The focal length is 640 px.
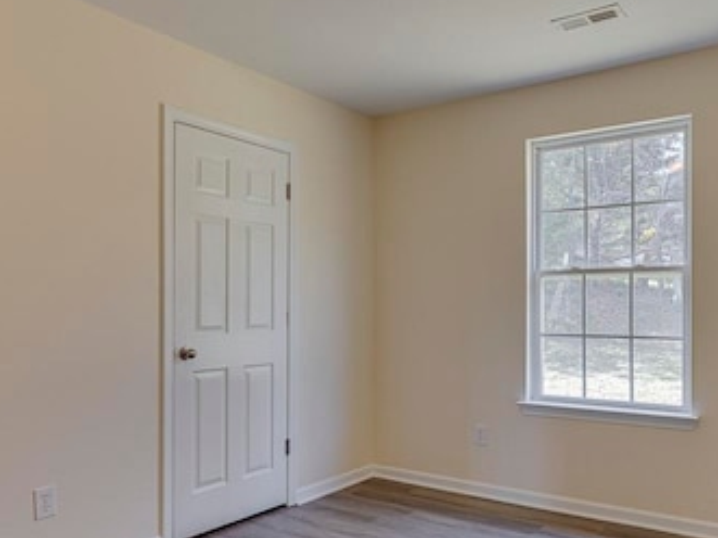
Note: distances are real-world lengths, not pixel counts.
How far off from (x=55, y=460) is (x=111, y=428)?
0.27 meters

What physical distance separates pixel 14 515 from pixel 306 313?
1.86m

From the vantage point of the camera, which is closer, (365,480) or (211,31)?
(211,31)

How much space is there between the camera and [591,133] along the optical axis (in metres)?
3.52

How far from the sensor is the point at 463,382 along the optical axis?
3912mm

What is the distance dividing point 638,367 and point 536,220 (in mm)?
1029

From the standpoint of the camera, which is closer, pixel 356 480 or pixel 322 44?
pixel 322 44

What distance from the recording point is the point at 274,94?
3744 mm

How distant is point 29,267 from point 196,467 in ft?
4.08

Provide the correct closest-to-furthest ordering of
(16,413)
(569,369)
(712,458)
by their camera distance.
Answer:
(16,413)
(712,458)
(569,369)

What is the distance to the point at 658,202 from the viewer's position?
10.8ft

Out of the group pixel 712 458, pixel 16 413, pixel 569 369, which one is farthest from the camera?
pixel 569 369

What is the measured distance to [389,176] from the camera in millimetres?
4370

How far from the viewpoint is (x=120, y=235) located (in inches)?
116

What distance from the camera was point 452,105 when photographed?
4075 millimetres

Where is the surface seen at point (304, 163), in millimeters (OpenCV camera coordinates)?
(-312, -612, 3922)

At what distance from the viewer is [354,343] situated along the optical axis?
4238 mm

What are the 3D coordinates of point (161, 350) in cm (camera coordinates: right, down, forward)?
(-92, 39, 306)

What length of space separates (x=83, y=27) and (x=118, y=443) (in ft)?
5.86

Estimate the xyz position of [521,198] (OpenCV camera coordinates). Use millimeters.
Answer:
(958, -402, 3759)

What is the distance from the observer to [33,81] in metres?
2.70

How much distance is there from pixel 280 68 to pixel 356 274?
137 centimetres

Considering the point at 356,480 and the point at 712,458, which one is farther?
the point at 356,480
